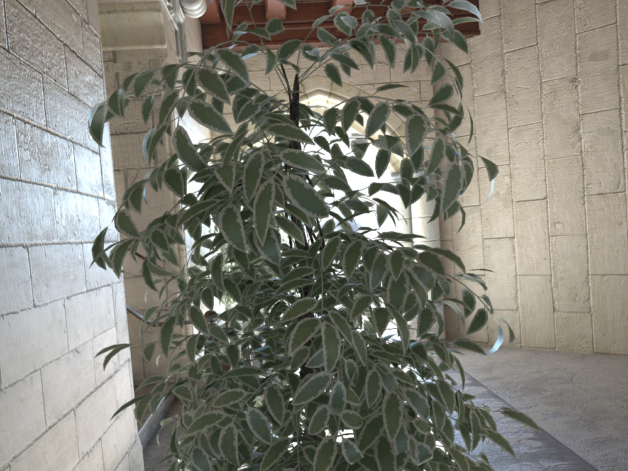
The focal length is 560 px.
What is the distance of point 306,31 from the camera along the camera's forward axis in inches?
204

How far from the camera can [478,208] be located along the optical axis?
5365mm

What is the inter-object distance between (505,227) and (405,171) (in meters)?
4.33

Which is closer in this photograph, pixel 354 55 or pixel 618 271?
pixel 618 271

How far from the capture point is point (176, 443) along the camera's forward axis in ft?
3.04

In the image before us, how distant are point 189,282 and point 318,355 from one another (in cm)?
42

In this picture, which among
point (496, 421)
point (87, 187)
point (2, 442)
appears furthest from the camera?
point (496, 421)

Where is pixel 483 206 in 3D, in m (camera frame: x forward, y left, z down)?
(5.33, -1.61, -0.27)

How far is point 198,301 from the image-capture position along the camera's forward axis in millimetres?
1120

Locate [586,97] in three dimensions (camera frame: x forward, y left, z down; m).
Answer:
(4.70, -2.28, -1.15)

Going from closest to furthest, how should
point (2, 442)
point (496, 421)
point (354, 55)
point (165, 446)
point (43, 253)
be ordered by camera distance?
point (2, 442) < point (43, 253) < point (165, 446) < point (496, 421) < point (354, 55)

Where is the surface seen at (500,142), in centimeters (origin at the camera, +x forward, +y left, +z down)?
(520, -172, -86)

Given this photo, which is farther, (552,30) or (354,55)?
(354,55)

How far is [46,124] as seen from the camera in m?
1.37

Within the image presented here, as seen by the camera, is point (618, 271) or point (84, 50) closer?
point (84, 50)

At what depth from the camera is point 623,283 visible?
457 centimetres

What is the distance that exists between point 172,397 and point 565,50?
13.8 feet

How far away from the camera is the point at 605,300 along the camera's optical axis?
4662 mm

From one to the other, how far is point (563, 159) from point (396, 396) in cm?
466

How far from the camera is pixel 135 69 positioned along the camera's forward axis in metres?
3.20

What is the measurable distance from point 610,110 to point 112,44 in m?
3.82

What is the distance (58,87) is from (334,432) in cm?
118

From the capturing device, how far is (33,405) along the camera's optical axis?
1.16 m
